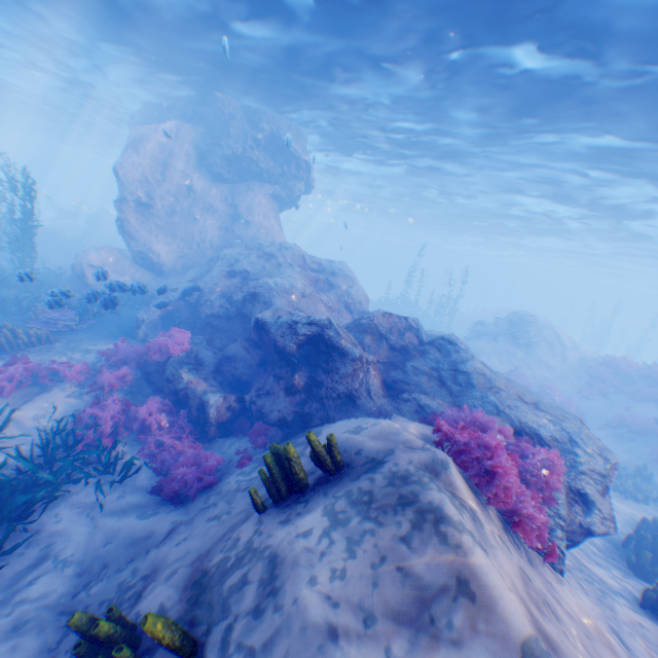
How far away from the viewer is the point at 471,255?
72250 millimetres

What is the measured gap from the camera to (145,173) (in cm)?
1702

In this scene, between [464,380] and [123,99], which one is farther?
[123,99]

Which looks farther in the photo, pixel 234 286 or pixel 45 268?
pixel 45 268

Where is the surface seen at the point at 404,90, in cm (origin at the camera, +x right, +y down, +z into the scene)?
(316, -995, 1375)

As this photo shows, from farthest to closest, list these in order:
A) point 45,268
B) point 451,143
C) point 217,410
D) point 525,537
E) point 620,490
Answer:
point 45,268 > point 451,143 > point 620,490 > point 217,410 > point 525,537

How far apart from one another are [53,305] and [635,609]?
49.0 feet

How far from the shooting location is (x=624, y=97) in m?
11.0

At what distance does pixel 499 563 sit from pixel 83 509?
279 inches

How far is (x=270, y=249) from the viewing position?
15.9 m

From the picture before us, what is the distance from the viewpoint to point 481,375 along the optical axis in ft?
28.3

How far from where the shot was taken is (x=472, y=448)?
14.4 feet

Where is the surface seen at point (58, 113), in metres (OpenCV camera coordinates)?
(-26.17, -20.81, 31.78)

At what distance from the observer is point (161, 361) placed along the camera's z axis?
9.59 m

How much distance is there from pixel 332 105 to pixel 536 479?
18.0 metres

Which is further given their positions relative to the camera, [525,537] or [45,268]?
[45,268]

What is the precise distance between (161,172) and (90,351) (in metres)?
11.4

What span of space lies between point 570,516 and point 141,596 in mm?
7058

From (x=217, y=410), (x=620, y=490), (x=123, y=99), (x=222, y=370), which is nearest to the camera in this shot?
(x=217, y=410)

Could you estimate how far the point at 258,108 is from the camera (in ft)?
61.9

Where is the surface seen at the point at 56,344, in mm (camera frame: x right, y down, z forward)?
(-9230, 539, 11125)

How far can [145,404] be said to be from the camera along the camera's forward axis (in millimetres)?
8297

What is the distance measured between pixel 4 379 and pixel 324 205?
4665 cm
